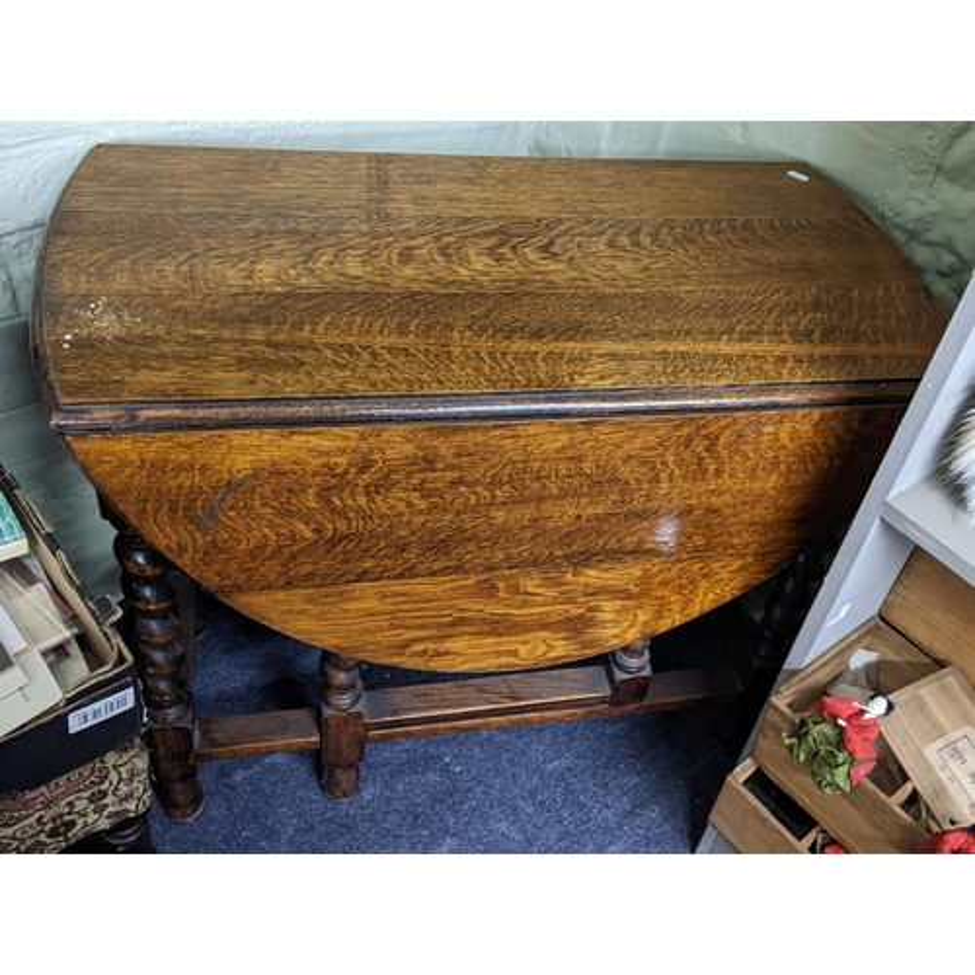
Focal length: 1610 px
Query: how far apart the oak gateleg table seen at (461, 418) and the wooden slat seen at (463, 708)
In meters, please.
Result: ~0.55 metres.
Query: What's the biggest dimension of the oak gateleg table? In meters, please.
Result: ~0.84 metres.
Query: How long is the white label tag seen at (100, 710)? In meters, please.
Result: ~0.07 metres.
